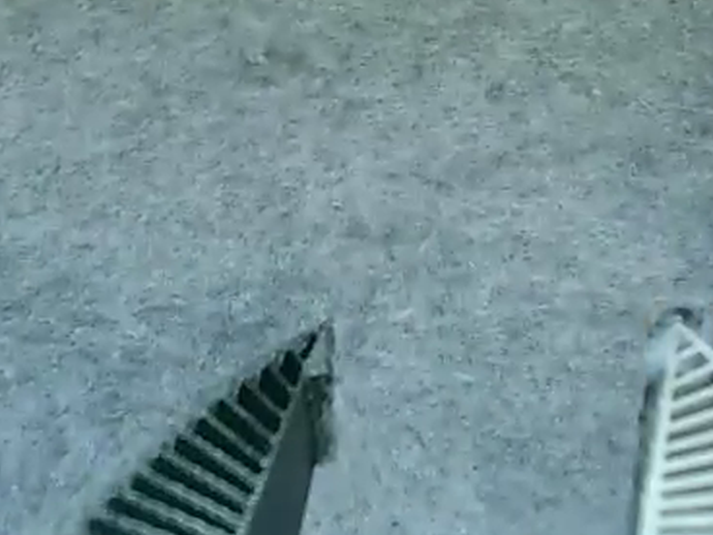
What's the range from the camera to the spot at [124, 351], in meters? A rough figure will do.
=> approximately 0.23m
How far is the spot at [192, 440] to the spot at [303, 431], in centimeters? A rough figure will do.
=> approximately 2cm
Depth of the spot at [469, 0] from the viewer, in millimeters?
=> approximately 285mm
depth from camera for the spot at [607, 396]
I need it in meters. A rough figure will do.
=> approximately 0.22m
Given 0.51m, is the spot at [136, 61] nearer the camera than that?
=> yes
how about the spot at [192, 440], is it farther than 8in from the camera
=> no
